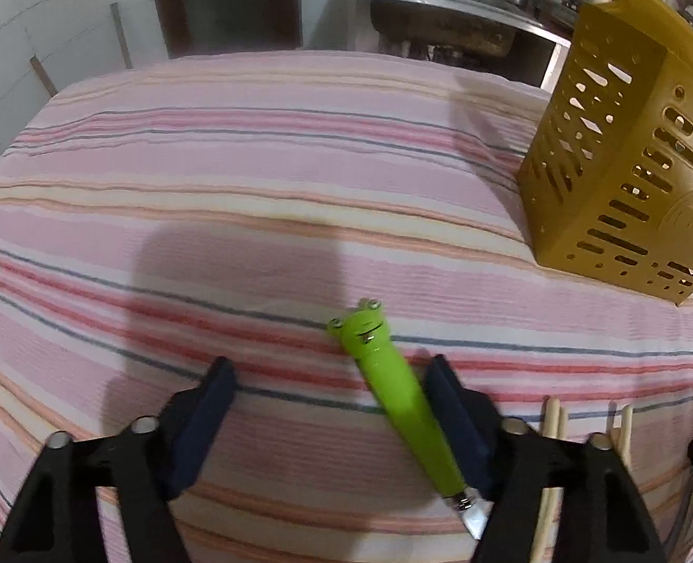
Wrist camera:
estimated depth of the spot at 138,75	22.8 cm
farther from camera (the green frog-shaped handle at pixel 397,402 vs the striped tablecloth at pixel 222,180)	The striped tablecloth
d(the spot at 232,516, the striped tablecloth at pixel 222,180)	15.2 cm
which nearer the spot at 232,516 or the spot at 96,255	The spot at 232,516
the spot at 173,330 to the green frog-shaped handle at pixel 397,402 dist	8.8 cm
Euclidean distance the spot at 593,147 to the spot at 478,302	8.7 cm
